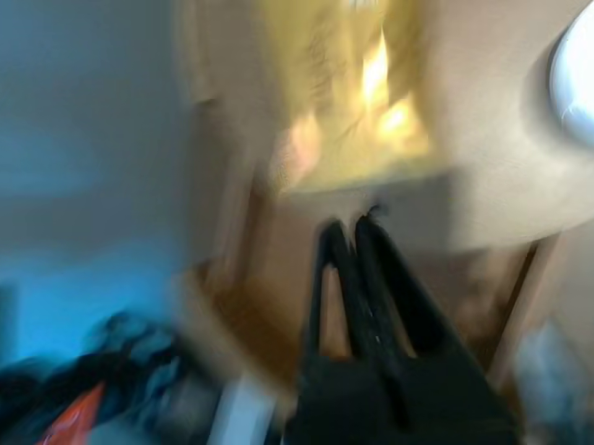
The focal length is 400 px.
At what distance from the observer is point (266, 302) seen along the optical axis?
0.435 m

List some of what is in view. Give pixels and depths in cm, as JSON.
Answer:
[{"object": "tissue pack", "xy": [351, 111], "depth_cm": 21.7}]

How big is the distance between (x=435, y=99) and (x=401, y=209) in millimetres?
77

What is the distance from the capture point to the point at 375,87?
210 mm

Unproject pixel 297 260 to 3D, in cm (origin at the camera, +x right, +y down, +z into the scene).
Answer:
(0.0, 4.1, 43.5)

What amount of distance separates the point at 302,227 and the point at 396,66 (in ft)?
0.803

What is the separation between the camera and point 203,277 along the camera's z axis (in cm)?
39.8

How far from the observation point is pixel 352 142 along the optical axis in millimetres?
221

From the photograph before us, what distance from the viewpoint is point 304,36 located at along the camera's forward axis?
21.7 centimetres

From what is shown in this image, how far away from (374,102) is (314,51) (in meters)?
0.043

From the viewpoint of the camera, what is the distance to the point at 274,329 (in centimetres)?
42.3

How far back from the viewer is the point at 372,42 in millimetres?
208

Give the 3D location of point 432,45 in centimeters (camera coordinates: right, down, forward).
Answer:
(8.7, -11.5, 25.8)

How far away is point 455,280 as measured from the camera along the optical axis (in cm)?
35.2

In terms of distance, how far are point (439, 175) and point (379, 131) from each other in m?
0.076
